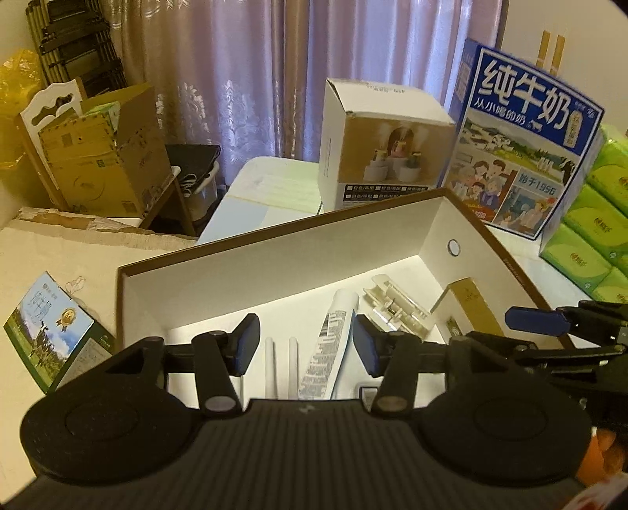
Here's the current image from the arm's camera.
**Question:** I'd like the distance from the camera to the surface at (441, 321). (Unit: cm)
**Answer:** Roughly 29.8 cm

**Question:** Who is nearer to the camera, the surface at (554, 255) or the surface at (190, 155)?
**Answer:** The surface at (554, 255)

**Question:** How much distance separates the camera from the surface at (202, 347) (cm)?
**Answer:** Roughly 9.0 cm

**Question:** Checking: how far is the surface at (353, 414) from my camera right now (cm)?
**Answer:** Roughly 5.8 cm

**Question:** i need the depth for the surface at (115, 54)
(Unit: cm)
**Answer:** Roughly 107.6 cm

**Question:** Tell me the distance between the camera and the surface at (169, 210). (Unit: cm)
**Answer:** Roughly 119.4 cm

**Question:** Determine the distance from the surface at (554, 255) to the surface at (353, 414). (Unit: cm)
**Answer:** Roughly 50.6 cm

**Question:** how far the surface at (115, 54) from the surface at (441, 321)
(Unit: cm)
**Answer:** Roughly 183.4 cm

